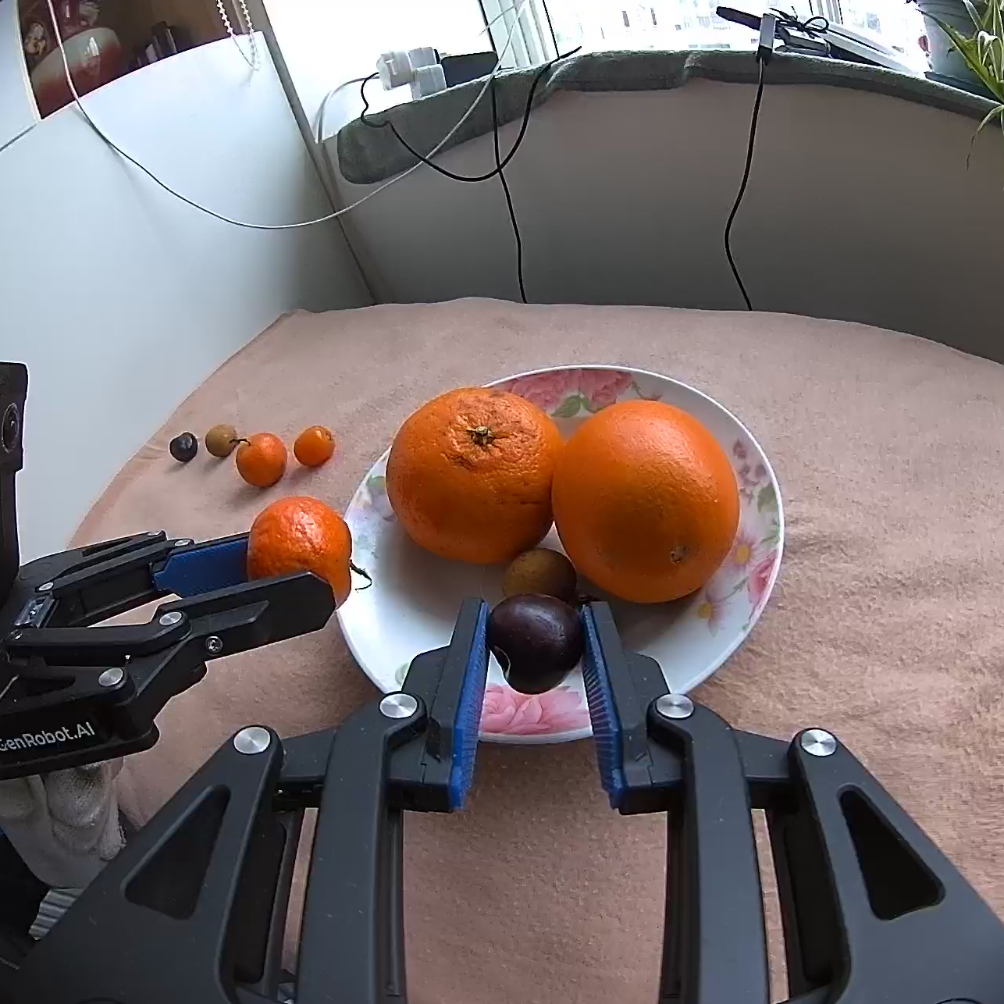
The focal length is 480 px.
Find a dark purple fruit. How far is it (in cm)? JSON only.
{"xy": [532, 632], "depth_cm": 10.9}
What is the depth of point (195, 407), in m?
0.416
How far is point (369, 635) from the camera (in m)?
0.166
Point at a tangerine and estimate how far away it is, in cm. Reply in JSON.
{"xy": [645, 491], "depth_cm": 13.4}
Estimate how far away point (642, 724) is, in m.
0.075
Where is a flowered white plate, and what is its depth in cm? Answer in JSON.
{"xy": [398, 618], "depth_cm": 17.8}
